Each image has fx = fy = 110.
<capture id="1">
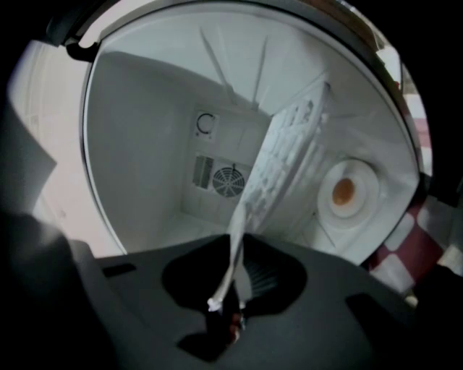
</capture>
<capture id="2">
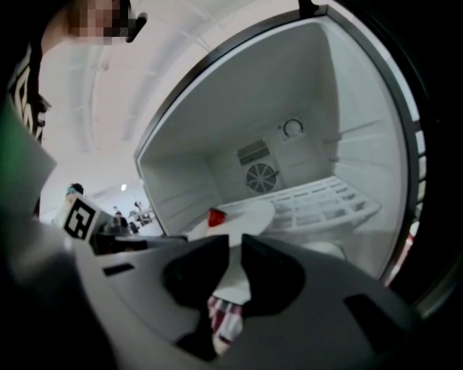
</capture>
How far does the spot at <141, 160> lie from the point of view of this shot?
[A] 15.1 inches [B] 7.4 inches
B
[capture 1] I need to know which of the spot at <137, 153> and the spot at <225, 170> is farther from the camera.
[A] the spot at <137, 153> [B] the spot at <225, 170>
B
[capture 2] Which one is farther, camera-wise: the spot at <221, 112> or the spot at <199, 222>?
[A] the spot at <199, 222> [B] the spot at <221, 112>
A
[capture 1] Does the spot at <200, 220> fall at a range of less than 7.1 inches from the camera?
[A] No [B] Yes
A
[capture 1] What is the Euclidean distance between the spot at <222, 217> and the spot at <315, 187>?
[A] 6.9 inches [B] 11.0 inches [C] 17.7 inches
B
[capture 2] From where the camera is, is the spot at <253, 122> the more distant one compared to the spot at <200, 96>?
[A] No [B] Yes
B
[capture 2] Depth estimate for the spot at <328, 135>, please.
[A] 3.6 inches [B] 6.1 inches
B
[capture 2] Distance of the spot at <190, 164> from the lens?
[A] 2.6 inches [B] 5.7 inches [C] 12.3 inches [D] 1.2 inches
C
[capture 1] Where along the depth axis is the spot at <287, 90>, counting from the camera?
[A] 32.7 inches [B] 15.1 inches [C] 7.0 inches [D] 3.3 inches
D
